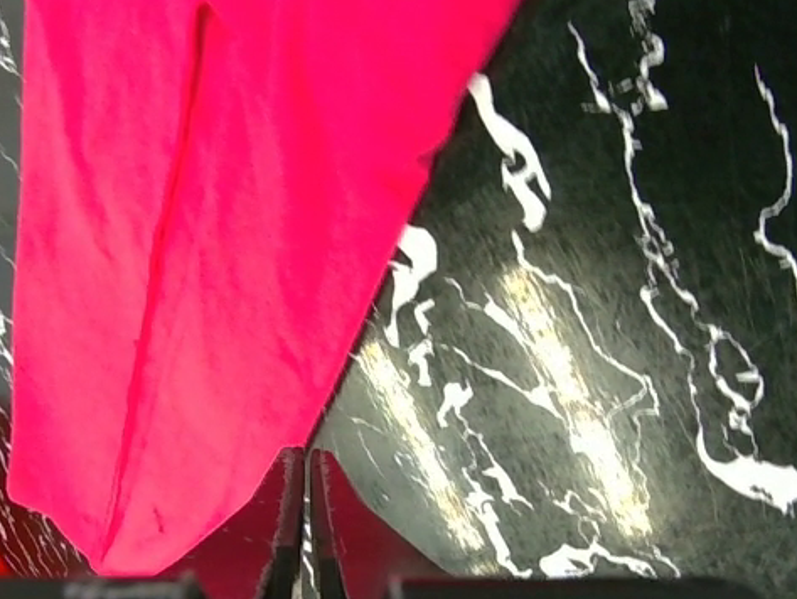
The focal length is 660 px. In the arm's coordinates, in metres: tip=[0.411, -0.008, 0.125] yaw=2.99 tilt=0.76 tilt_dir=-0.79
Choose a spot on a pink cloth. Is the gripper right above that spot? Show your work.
Pink cloth: at (236, 122)
Going straight down, the gripper lands at: (505, 317)
Error right in the picture ≈ -0.114 m
Error up in the picture ≈ 0.060 m
Picture right, in the arm's axes = (cos(yaw), sin(yaw)) = (cos(2.99), sin(2.99)) = (-0.989, 0.151)
Picture up, in the arm's axes = (-sin(yaw), cos(yaw)) = (-0.151, -0.989)
Move = error right * picture right + error up * picture up = -0.114 * (-0.989, 0.151) + 0.060 * (-0.151, -0.989) = (0.104, -0.077) m
Goal = tip + move = (0.411, -0.008) + (0.104, -0.077) = (0.515, -0.085) m
Distance to move = sqrt(0.104^2 + (-0.077)^2) = 0.129 m
Lined up (within 0.02 m)? 0.129 >= 0.02, so no
